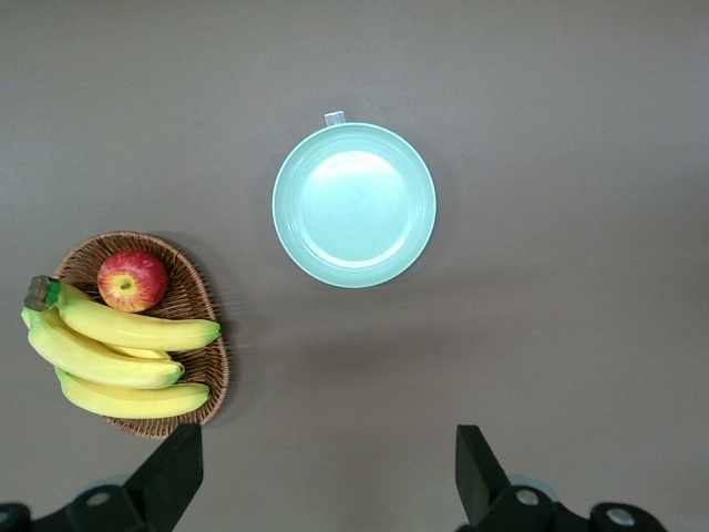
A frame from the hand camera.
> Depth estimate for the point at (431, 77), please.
51.0 cm
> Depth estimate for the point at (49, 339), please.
47.8 cm
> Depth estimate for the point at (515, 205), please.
53.3 cm
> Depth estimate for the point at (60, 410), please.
60.3 cm
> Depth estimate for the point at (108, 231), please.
55.6 cm
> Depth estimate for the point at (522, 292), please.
55.2 cm
